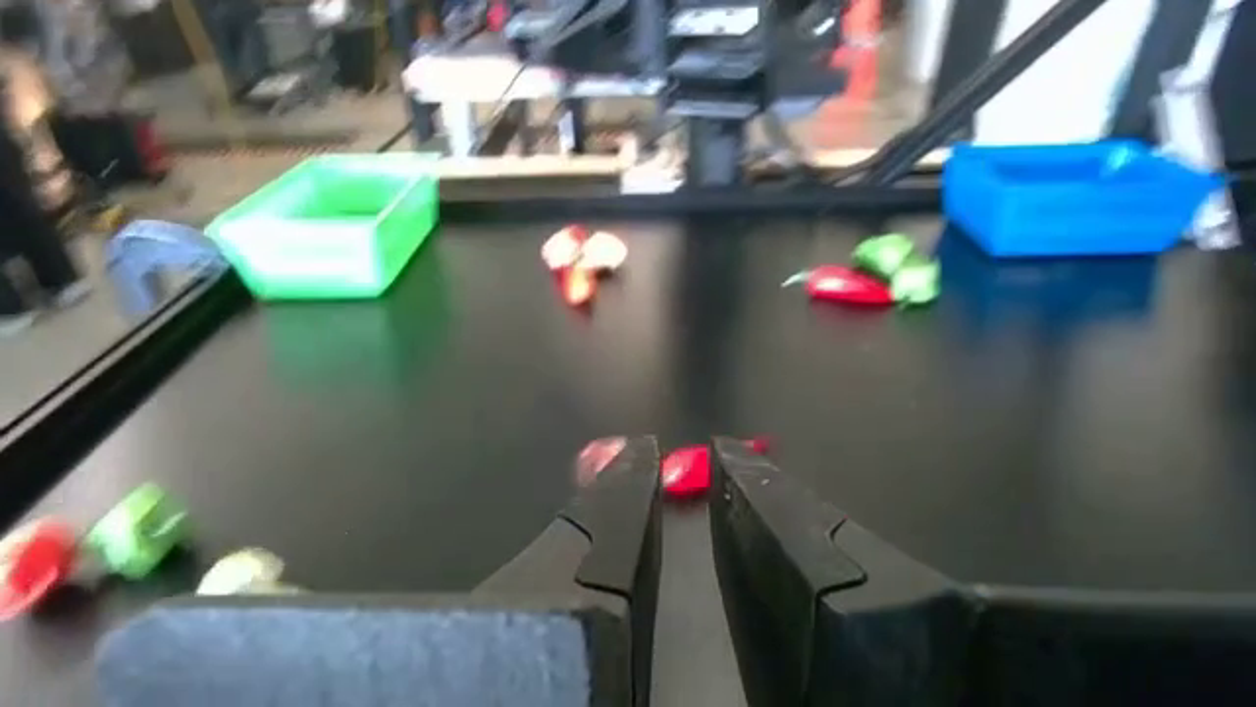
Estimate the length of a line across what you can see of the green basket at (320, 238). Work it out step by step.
Real span ~ 16.4 cm
Edges: (206, 229), (434, 224)
Apparent span = sqrt((434 - 206)**2 + (229 - 224)**2) = 228 px
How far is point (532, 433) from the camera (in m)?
0.311
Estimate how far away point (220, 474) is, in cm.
29.1
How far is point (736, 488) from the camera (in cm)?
8.6
